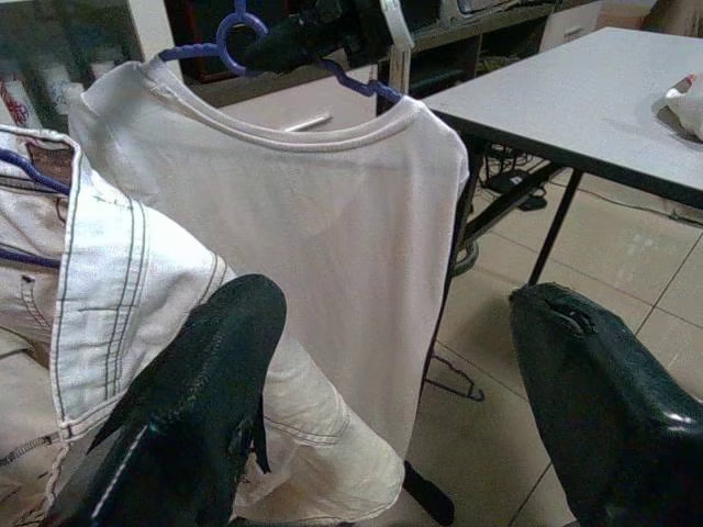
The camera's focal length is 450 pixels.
I want to know how far the T-shirt at 320,219 is from the camera. Tell me briefly. From the lens, the T-shirt at 320,219 is about 16.6 inches away.
Compute the depth of pixel 193,213 in camera coordinates. Tell me briefly. Pixel 193,213 sits 16.1 inches from the camera.
depth check: pixel 261,244 vs pixel 119,305, which is farther
Tell me briefly. Comparing how far pixel 261,244 and pixel 119,305 are from the camera, the farther is pixel 261,244.
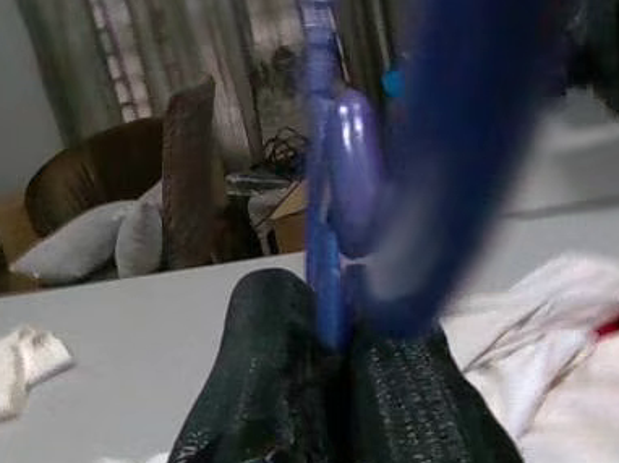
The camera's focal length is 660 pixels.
I want to know how far pixel 245,361 is from the camera. Tell me briefly. From the lens, pixel 245,361 is about 2.9 inches away.
Compute the depth of pixel 525,62 in camera coordinates. Tell me briefly. Pixel 525,62 sits 2.5 inches from the camera.
depth check: pixel 357,384 vs pixel 78,384, which is farther
Tell me briefly. Comparing how far pixel 357,384 and pixel 78,384 are from the camera, the farther is pixel 78,384.
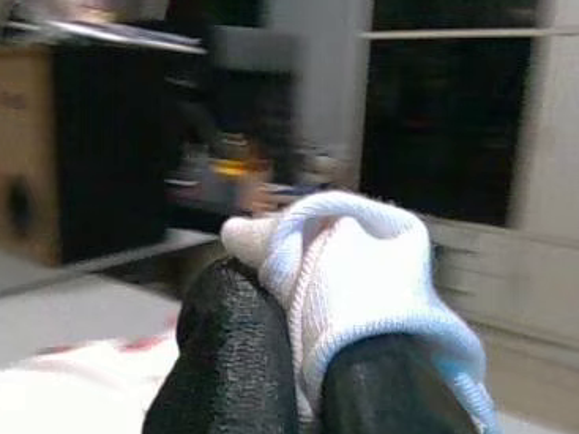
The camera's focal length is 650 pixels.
I want to know how far the white cloth at 354,272 is from the camera. Tell me briefly. From the lens, the white cloth at 354,272 is about 3.2 inches away.
Compute the depth of pixel 205,283 in camera coordinates. Tell me briefly. Pixel 205,283 sits 3.5 inches from the camera.
depth check: pixel 332,393 vs pixel 67,103, which is farther
Tell me briefly. Comparing how far pixel 332,393 and pixel 67,103 are from the camera, the farther is pixel 67,103.
